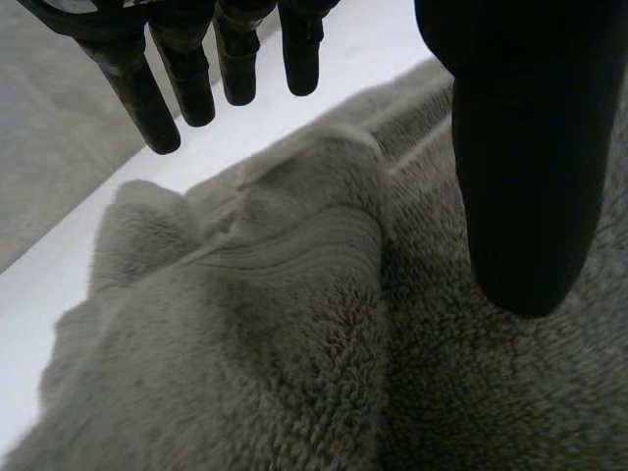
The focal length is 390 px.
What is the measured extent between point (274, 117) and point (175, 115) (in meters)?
0.227

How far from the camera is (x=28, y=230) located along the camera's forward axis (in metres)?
0.523

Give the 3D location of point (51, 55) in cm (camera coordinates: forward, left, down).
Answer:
(50.9, 35.2, -24.5)

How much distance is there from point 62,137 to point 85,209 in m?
0.106

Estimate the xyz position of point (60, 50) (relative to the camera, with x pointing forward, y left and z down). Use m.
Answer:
(0.515, 0.344, -0.254)

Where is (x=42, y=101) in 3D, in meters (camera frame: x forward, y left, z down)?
(0.511, 0.365, -0.184)

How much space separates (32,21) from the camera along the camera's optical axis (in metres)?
0.491

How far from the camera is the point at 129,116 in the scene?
583mm

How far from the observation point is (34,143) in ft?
1.682

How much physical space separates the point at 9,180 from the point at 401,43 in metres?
0.549

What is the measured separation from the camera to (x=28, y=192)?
1.697 ft

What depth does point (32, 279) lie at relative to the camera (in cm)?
44.2

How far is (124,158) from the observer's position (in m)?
0.589

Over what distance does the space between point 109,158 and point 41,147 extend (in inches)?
3.33

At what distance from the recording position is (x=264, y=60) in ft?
2.088

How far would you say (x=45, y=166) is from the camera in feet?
1.722

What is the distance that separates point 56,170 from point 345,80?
417 mm
